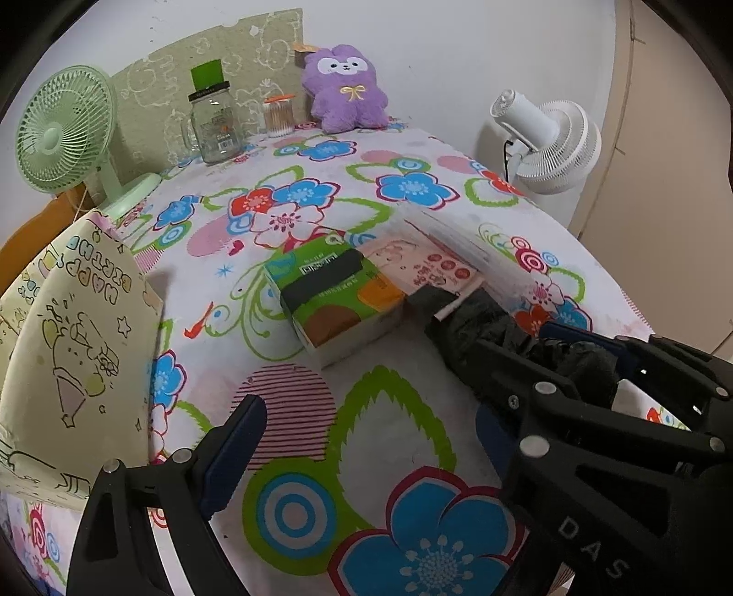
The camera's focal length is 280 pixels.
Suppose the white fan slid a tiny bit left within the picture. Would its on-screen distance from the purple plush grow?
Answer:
no
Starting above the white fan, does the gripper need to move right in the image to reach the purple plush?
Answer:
no
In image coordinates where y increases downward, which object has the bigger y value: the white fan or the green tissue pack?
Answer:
the green tissue pack
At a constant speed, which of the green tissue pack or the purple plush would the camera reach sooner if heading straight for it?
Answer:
the green tissue pack
